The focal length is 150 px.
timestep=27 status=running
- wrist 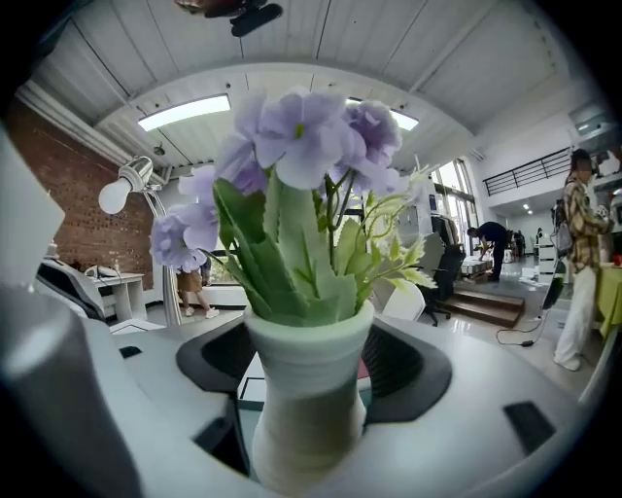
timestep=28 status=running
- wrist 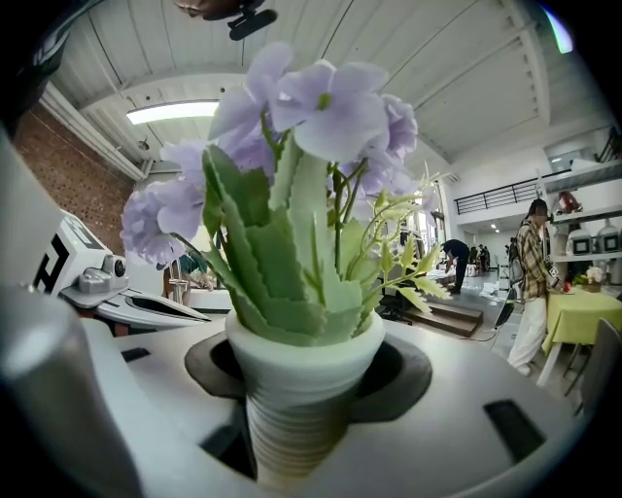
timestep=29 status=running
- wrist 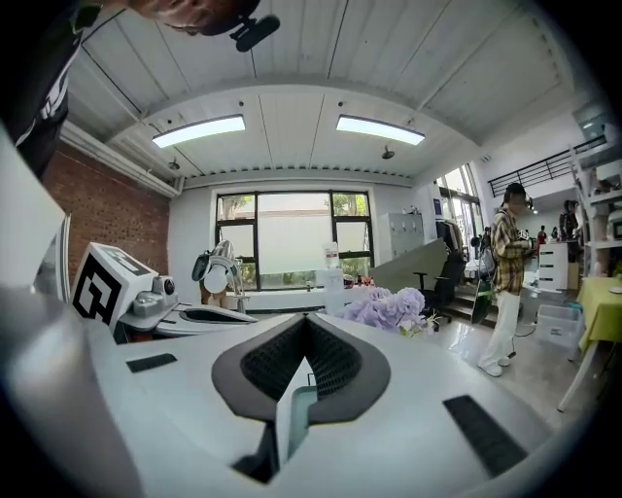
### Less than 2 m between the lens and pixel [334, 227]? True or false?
false

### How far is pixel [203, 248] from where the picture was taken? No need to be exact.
2.6 m, roughly.

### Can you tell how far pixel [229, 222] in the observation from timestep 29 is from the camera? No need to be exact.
It's 2.9 m away.

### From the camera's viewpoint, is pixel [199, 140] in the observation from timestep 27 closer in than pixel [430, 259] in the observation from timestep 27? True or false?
true

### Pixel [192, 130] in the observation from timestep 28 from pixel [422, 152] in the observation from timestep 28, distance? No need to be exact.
About 3.6 m, straight-line.

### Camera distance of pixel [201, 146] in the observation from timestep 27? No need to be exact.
The camera is 1.9 m from pixel [201, 146] in the observation from timestep 27.

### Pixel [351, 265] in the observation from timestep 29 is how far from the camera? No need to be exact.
That's 3.2 m.

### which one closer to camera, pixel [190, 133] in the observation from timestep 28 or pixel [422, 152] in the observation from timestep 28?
The nearer one is pixel [190, 133] in the observation from timestep 28.

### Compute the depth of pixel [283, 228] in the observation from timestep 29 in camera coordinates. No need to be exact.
Depth: 3.0 m.

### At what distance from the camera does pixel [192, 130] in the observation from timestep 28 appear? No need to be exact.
Pixel [192, 130] in the observation from timestep 28 sits about 1.5 m away.

